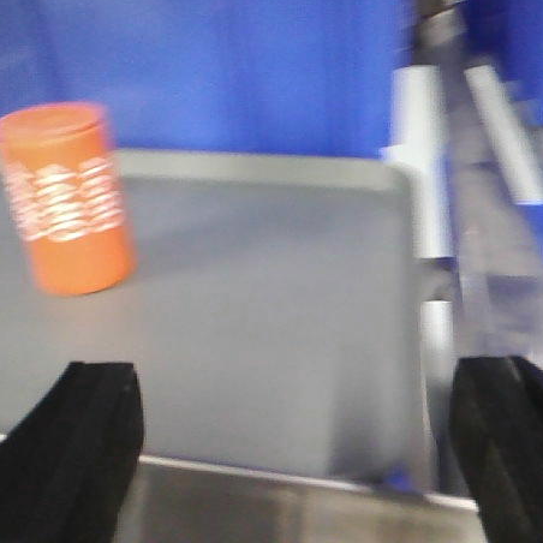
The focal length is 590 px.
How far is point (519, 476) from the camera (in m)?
0.080
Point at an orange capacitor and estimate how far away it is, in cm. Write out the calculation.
Position in the image: (65, 198)
Edges: (41, 104), (88, 292)
Span in the image = √((88 − 41)² + (292 − 104)²) = 194 px
True span ≈ 9.0 cm
Distance from the camera = focal length × true span ÷ span in the image = 590 × 9.0 ÷ 194 = 27.4 cm
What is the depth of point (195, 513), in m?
0.167
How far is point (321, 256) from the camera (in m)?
0.310
